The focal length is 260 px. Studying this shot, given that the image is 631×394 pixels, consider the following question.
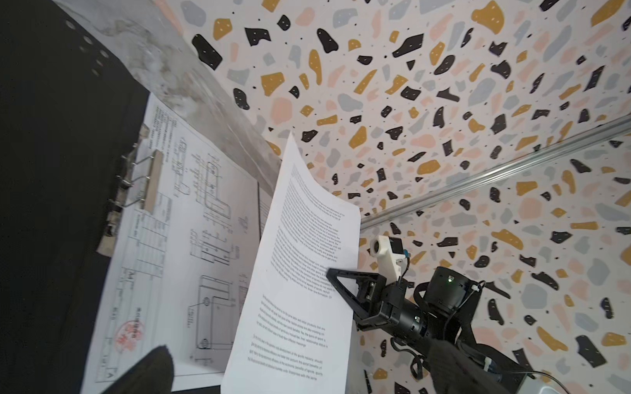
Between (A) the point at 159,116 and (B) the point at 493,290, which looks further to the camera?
(B) the point at 493,290

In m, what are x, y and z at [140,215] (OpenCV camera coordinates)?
(-0.168, 0.017, 0.239)

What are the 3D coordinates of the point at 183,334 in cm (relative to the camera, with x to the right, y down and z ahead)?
(-12.6, 12.3, 23.4)

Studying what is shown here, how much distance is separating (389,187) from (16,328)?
81.7 centimetres

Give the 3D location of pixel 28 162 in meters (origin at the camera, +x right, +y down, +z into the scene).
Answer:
(-0.201, -0.023, 0.172)

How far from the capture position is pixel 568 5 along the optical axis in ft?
1.714

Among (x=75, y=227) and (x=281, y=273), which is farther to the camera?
(x=281, y=273)

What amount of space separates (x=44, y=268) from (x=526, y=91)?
34.73 inches

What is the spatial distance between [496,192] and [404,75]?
489mm

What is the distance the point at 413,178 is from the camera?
0.823 meters

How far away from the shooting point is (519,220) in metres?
0.758

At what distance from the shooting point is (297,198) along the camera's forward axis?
38.9 cm

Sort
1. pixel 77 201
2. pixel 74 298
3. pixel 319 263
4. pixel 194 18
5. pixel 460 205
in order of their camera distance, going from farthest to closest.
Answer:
pixel 460 205
pixel 194 18
pixel 319 263
pixel 77 201
pixel 74 298

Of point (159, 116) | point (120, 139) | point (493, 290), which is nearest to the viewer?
point (120, 139)

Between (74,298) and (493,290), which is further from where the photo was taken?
(493,290)

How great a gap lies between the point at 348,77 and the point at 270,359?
1.667 feet

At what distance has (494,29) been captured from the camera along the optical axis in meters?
0.536

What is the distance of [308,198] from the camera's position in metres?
0.412

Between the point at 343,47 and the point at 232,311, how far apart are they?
1.566 feet

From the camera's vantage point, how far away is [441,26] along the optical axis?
1.706 ft

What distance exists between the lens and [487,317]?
0.673m

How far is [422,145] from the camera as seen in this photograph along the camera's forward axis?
732mm

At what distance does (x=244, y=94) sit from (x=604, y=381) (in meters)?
0.939
